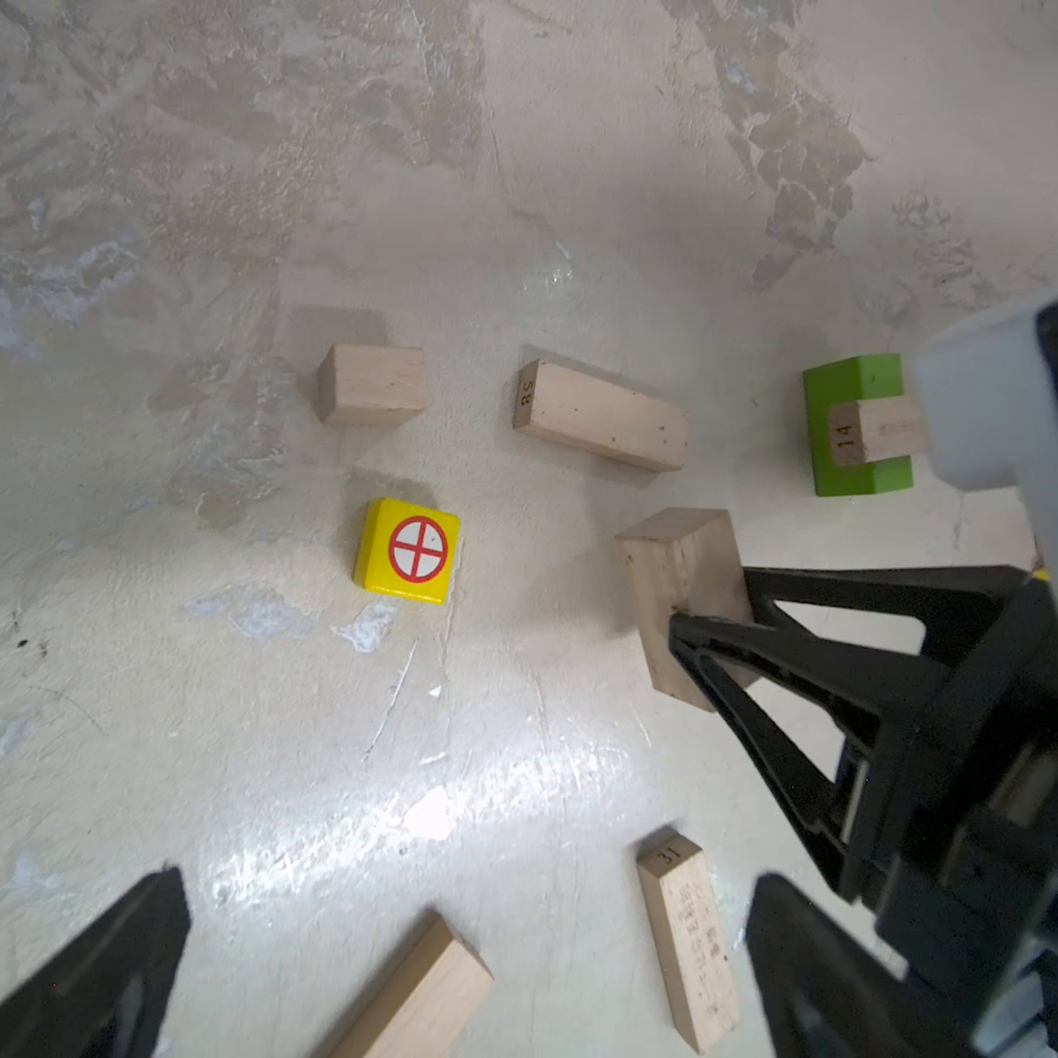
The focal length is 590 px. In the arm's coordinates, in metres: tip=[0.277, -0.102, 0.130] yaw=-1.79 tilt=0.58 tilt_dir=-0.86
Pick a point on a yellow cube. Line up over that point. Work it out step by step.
Yellow cube: at (409, 541)
Where the gripper would land: (334, 663)
Offset right in the image ≈ 0.023 m
Offset up in the image ≈ 0.040 m
Image right, in the arm's axes = (cos(yaw), sin(yaw)) = (cos(-1.79), sin(-1.79)) = (-0.217, -0.976)
Image up, in the arm's axes = (-sin(yaw), cos(yaw)) = (0.976, -0.217)
Move = offset right * image right + offset up * image up = 0.023 * (-0.217, -0.976) + 0.040 * (0.976, -0.217) = (0.034, -0.031) m
New position = tip + move = (0.277, -0.102) + (0.034, -0.031) = (0.311, -0.133) m
Length of the move = sqrt(0.034^2 + (-0.031)^2) = 0.046 m
Lined up already (within 0.02 m)? 0.046 >= 0.02, so no
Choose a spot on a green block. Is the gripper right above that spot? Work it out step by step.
Green block: at (868, 376)
Where the gripper would land: (334, 663)
Offset right in the image ≈ 0.242 m
Offset up in the image ≈ 0.106 m
Image right, in the arm's axes = (cos(yaw), sin(yaw)) = (cos(-1.79), sin(-1.79)) = (-0.217, -0.976)
Image up, in the arm's axes = (-sin(yaw), cos(yaw)) = (0.976, -0.217)
Move = offset right * image right + offset up * image up = 0.242 * (-0.217, -0.976) + 0.106 * (0.976, -0.217) = (0.051, -0.259) m
New position = tip + move = (0.277, -0.102) + (0.051, -0.259) = (0.328, -0.361) m
Length of the move = sqrt(0.051^2 + (-0.259)^2) = 0.264 m
Lined up (within 0.02 m)? 0.264 >= 0.02, so no
